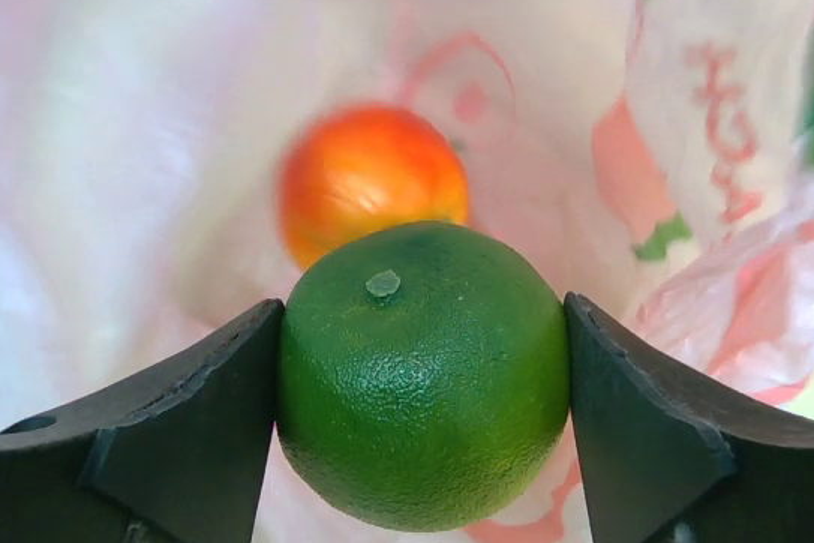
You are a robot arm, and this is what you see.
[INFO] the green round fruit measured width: 2.4 inches.
